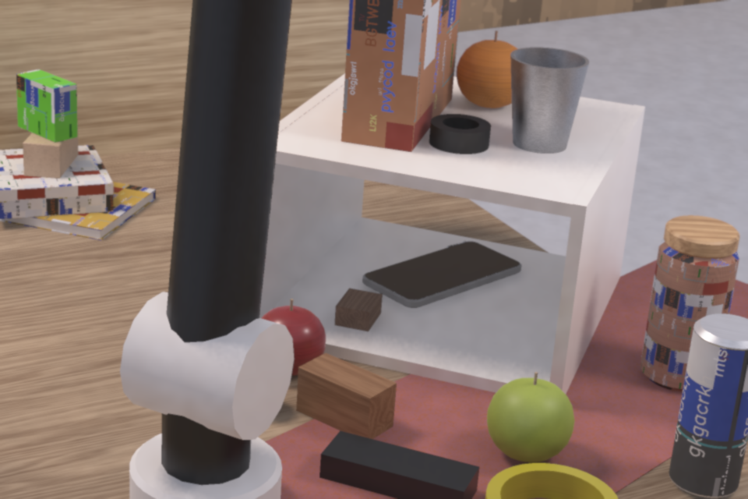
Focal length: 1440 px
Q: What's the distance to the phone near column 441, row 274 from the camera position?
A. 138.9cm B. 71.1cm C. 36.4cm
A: A
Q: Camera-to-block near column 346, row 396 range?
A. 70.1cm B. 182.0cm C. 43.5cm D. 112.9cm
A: D
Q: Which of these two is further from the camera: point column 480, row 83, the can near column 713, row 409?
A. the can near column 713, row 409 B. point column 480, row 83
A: B
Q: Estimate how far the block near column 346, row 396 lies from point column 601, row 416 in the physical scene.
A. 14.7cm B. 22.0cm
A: B
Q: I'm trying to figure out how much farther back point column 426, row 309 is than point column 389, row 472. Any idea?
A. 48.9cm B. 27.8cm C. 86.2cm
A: B
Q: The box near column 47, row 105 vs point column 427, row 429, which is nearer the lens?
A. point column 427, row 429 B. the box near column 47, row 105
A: A
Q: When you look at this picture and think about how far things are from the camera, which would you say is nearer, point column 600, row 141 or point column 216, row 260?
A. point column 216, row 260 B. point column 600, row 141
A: A
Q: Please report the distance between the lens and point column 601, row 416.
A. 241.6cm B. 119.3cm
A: B
